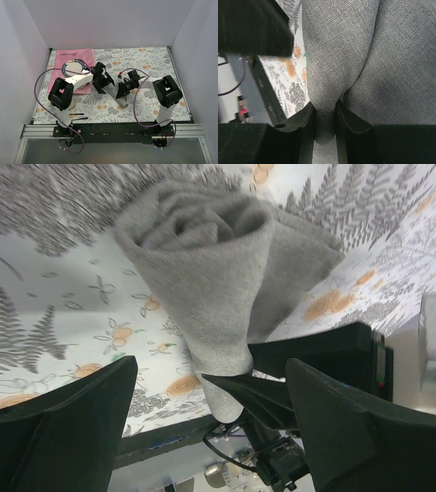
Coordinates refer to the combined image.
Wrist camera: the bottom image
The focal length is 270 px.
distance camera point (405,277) 0.342 meters
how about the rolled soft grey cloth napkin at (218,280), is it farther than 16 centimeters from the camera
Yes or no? no
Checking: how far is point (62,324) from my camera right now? 0.152 meters
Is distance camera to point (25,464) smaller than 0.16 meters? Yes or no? yes
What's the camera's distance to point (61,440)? 0.076 meters
